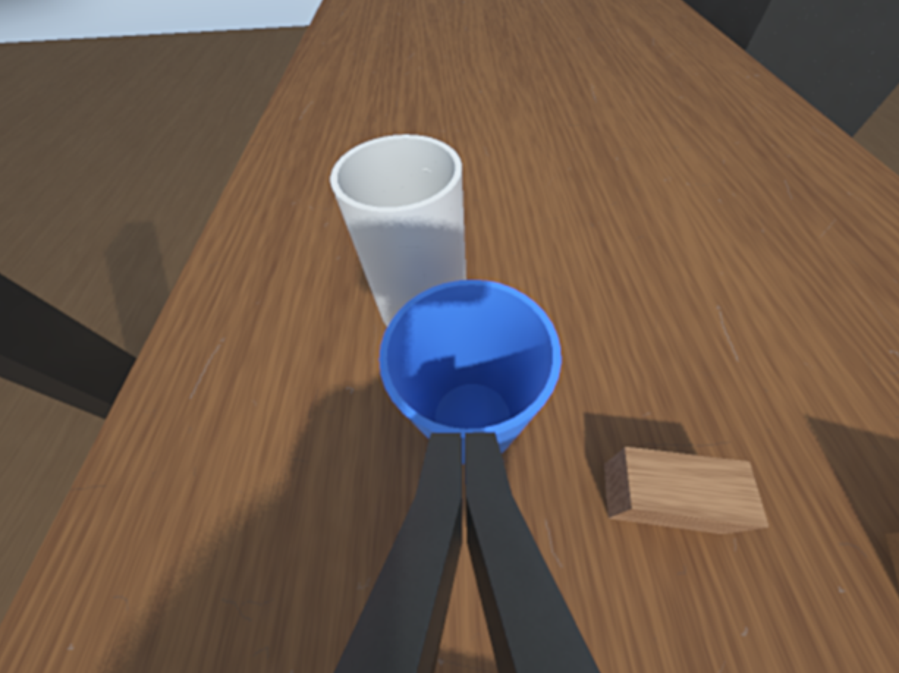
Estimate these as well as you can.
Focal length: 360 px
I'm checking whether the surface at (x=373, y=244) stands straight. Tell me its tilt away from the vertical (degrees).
0

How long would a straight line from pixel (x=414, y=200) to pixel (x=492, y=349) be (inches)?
4.3

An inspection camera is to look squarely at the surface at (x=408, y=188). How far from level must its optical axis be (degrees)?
0

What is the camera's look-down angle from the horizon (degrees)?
57

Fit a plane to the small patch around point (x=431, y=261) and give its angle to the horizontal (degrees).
90

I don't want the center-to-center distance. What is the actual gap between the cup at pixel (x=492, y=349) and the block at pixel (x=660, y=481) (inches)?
1.9

